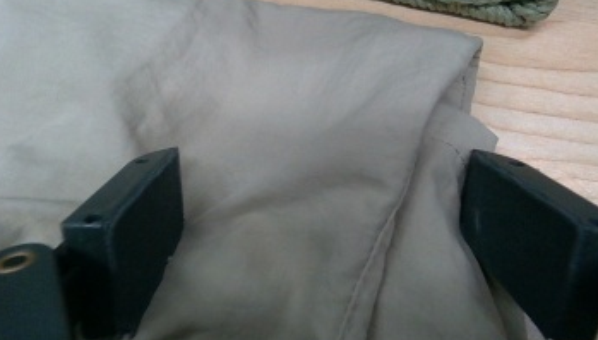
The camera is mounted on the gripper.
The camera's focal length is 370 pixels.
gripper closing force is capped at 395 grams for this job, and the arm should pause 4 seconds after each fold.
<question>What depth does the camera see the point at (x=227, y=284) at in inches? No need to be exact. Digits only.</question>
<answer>3</answer>
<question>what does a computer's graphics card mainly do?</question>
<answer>it handles drawing the images and video that show up on the screen.</answer>
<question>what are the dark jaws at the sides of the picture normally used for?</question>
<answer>they're for gripping and picking things up.</answer>
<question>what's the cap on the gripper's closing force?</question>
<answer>395 grams</answer>
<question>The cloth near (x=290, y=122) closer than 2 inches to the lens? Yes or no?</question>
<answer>No</answer>
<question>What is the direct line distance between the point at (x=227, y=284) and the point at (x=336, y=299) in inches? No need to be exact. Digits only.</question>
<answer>1</answer>
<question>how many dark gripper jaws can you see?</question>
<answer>two</answer>
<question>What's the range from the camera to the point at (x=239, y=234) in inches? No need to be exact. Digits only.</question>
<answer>3</answer>
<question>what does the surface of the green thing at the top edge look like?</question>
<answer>it has a chunky braided or knitted texture.</answer>
